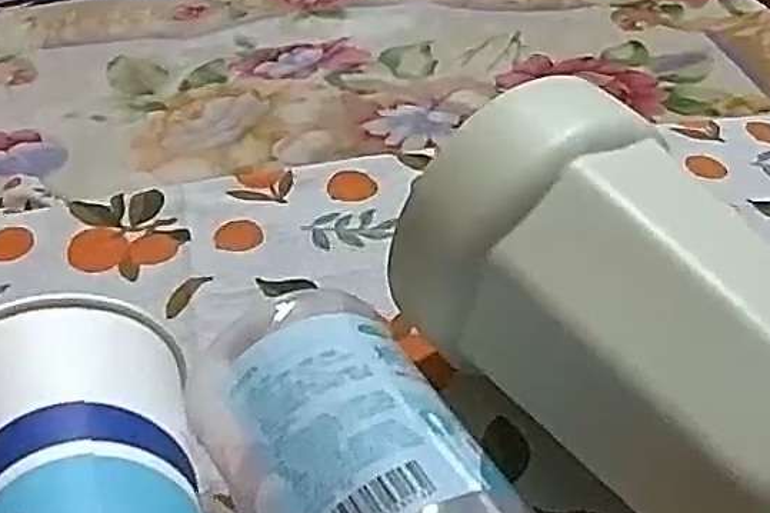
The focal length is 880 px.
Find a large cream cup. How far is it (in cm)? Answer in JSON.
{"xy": [663, 346], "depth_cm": 18.9}
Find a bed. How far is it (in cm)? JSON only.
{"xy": [319, 63], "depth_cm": 104.2}
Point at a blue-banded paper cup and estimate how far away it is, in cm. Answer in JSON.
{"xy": [83, 489], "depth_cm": 16.8}
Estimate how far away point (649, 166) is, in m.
0.216
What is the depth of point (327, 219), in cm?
33.5
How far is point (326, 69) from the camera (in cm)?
103.2
